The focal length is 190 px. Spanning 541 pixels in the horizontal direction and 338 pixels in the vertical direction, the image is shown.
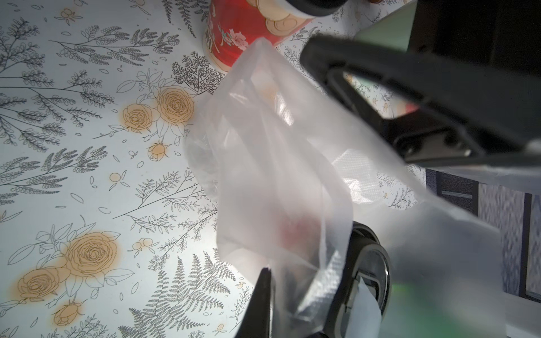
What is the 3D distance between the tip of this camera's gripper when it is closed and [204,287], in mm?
214

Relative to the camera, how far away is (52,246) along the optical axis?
182 millimetres

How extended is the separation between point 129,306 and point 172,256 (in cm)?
6.3

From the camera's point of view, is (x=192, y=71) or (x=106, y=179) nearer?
(x=106, y=179)

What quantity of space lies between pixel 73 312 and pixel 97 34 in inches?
10.38

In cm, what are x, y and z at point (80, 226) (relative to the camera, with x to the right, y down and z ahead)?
(-19.5, 5.5, 19.1)

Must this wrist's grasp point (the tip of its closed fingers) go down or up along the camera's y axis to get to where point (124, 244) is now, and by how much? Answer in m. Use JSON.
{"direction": "down", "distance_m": 0.029}

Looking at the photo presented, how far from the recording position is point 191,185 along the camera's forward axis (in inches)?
9.53

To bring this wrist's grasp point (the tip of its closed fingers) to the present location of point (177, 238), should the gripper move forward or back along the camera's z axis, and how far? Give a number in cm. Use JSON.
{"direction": "forward", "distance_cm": 14.2}

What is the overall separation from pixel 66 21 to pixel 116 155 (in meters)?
0.12

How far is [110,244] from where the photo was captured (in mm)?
205

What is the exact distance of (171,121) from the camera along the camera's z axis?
22.6 cm

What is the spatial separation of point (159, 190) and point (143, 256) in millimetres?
73

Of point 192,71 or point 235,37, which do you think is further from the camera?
point 192,71

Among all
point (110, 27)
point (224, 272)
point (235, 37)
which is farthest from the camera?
point (224, 272)

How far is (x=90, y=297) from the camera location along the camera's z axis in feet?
0.65

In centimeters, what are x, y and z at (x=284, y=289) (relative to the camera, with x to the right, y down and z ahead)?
(0.5, 4.4, 7.3)

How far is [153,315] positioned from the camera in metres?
0.23

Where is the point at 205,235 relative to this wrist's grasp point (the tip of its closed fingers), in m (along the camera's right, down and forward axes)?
(-0.090, 0.035, 0.161)

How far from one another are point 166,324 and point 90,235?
0.14 meters

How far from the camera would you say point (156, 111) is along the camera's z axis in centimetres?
21.8

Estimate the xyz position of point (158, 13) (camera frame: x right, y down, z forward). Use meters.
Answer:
(-0.129, -0.163, 0.213)

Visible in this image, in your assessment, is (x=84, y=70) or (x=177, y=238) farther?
(x=177, y=238)

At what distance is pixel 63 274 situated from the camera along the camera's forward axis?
0.19 m

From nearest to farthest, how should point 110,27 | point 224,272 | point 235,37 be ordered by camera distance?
point 235,37 < point 110,27 < point 224,272

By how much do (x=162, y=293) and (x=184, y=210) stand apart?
0.321 feet

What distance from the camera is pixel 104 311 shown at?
20.5cm
